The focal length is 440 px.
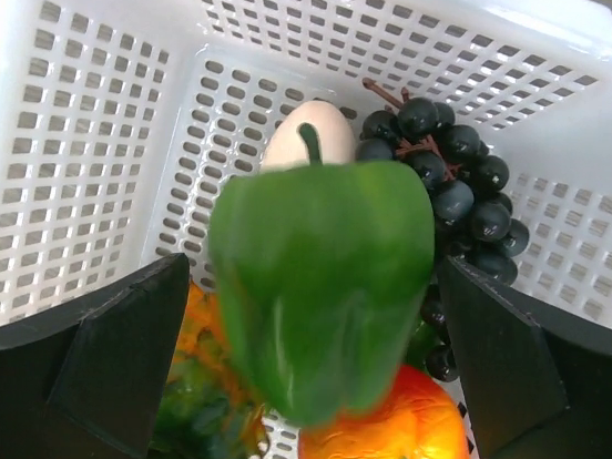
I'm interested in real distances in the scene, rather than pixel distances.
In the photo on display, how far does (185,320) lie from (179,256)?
78 millimetres

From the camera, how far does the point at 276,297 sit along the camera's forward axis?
0.140 metres

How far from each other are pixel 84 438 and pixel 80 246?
0.545 feet

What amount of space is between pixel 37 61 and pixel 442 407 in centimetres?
21.8

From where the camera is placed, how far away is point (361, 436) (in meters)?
0.180

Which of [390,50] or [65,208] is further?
[65,208]

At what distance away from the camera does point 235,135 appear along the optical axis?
251mm

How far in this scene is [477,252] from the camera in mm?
196

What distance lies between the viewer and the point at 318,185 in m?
0.143

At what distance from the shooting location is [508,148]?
0.229 meters

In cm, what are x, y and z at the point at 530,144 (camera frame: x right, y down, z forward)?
(11.3, -4.3, 21.2)

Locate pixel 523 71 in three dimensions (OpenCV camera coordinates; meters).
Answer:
(0.085, -0.061, 0.163)

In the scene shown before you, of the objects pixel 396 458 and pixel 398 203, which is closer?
pixel 398 203

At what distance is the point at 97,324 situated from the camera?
0.301 feet

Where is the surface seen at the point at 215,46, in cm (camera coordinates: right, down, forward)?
(-5.0, -10.2, 23.9)

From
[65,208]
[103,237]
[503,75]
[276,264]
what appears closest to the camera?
[276,264]

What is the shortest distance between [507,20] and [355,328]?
116 millimetres

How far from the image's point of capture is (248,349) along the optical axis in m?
0.152

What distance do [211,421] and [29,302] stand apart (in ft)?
0.353

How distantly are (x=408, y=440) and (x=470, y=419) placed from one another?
0.223ft

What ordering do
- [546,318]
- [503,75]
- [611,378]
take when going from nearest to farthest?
[611,378]
[546,318]
[503,75]

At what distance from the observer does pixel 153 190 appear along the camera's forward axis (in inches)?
10.31

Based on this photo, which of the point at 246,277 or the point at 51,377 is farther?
the point at 246,277
